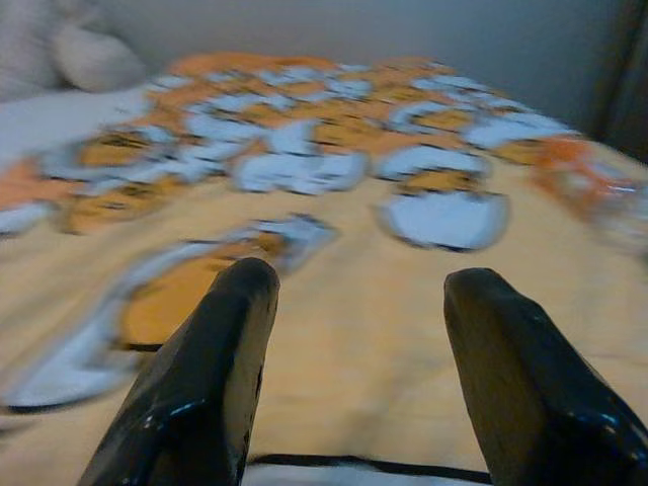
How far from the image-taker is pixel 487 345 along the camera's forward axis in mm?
80

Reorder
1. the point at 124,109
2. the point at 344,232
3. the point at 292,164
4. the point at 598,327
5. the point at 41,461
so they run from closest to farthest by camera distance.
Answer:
the point at 41,461 → the point at 598,327 → the point at 344,232 → the point at 292,164 → the point at 124,109

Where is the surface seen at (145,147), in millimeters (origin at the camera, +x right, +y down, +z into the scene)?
(-276, -146, 626)

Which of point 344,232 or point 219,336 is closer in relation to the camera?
point 219,336

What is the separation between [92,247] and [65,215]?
0.296 ft

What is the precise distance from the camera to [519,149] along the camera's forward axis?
0.553 meters

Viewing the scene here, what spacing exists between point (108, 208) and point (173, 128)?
0.313 metres

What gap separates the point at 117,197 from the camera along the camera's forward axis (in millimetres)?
477

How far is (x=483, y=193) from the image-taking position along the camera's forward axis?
17.58 inches

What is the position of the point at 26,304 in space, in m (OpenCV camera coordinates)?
(-0.235, 0.048, 0.321)

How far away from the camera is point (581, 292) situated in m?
0.322

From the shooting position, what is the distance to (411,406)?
0.257m

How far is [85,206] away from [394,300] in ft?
1.194

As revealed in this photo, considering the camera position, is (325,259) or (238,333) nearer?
(238,333)

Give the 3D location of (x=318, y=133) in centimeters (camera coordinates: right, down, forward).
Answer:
(-1.3, -17.4, 65.3)

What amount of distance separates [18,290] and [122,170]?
0.254 m

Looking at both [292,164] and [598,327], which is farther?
[292,164]

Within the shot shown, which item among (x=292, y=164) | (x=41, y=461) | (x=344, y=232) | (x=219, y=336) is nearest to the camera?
(x=219, y=336)

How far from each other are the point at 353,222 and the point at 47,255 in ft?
0.945

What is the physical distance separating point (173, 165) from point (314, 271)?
32.0cm

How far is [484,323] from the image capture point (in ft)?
0.267

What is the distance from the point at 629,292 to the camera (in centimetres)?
32.1

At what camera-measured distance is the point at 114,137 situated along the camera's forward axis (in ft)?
2.134
